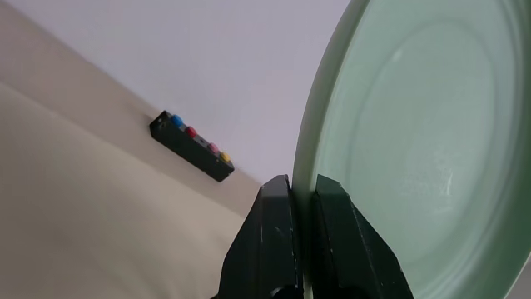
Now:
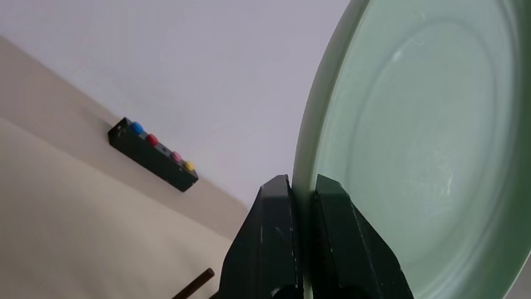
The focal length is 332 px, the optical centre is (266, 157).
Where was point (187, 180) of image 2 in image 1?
[224, 170]
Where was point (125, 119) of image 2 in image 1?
[165, 112]
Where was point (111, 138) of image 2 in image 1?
[153, 131]
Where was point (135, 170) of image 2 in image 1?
[175, 161]
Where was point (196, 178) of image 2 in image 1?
[231, 169]
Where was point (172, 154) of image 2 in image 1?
[209, 145]
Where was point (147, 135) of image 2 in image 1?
[186, 127]
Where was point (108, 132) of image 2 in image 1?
[150, 125]
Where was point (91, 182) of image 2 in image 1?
[139, 175]
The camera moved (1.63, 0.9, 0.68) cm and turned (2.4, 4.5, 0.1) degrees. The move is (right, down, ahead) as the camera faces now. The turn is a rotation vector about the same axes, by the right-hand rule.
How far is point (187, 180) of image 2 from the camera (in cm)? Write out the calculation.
Match in image 1: (224, 170)
Lens distortion: small
Without the rotation = (224, 170) rotated by (-2.4, -4.5, -0.1) degrees = (197, 184)
Parallax in x = 197 - 187 = 10 px
Pixels from centre = 197 - 266 = -69 px
Depth = (focal length · move right - pixels from centre · move ahead) / parallax = (332 · 1.63 - (-69) · 0.68) / 10 = (541.16 - (-46.92)) / 10 = 588.08 / 10 = 58.8 cm
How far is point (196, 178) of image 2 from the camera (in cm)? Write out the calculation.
Match in image 1: (231, 169)
Lens distortion: small
Without the rotation = (231, 169) rotated by (-2.4, -4.5, -0.1) degrees = (204, 183)
Parallax in x = 204 - 196 = 8 px, too small to triangulate
Depth ≈ 59.1 cm
